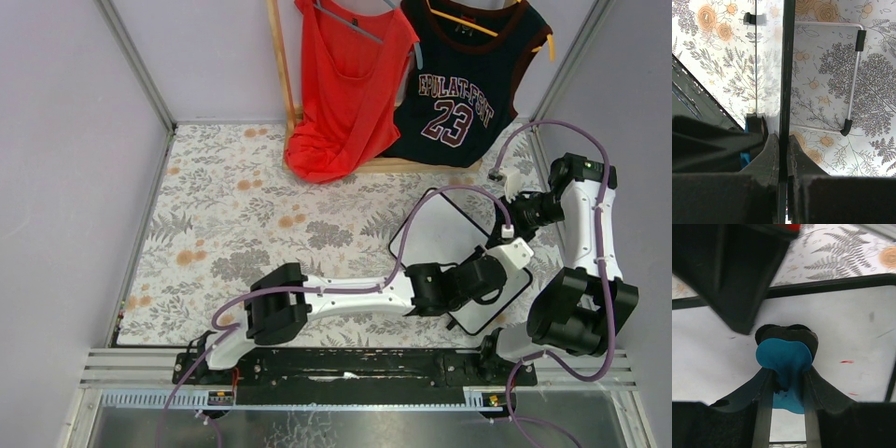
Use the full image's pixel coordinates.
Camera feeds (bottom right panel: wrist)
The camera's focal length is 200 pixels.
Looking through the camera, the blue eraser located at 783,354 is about 0.118 m away.
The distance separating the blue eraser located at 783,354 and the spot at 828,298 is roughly 0.042 m.
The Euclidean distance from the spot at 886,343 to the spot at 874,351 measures 0.010 m.
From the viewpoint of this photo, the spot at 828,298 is 0.117 m away.
